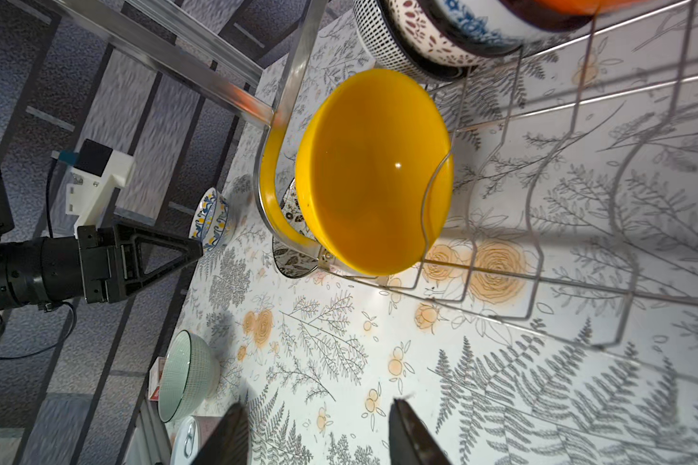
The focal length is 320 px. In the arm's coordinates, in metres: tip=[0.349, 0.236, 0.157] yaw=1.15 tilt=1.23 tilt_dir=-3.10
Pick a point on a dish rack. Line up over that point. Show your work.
Dish rack: at (614, 288)
Where the gripper would land: (525, 433)
Gap right in the image ≈ 0.061 m
Gap up in the image ≈ 0.058 m
Image right, in the arm's axes = (cos(yaw), sin(yaw)) = (cos(1.15), sin(1.15)) = (0.408, 0.913)
Image up, in the arm's axes = (-sin(yaw), cos(yaw)) = (-0.913, 0.408)
Move = gap right × image right + gap up × image up = 0.061 × (0.408, 0.913) + 0.058 × (-0.913, 0.408) = (-0.028, 0.079) m
Target = tip + move = (0.349, 0.236) + (-0.028, 0.079) = (0.321, 0.315) m
Distance to move = √((-0.028)² + 0.079²) = 0.084 m
Lined up already (within 0.02 m)? 0.084 ≥ 0.02, so no
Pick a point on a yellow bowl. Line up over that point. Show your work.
Yellow bowl: at (375, 145)
Where the gripper would land: (525, 433)
Gap right in the image ≈ -0.006 m
Gap up in the image ≈ 0.144 m
Image right, in the arm's axes = (cos(yaw), sin(yaw)) = (cos(1.15), sin(1.15)) = (0.408, 0.913)
Image up, in the arm's axes = (-sin(yaw), cos(yaw)) = (-0.913, 0.408)
Move = gap right × image right + gap up × image up = -0.006 × (0.408, 0.913) + 0.144 × (-0.913, 0.408) = (-0.134, 0.053) m
Target = tip + move = (0.349, 0.236) + (-0.134, 0.053) = (0.215, 0.289) m
Distance to move = √((-0.134)² + 0.053²) = 0.144 m
Lined up already (within 0.02 m)? 0.144 ≥ 0.02, so no
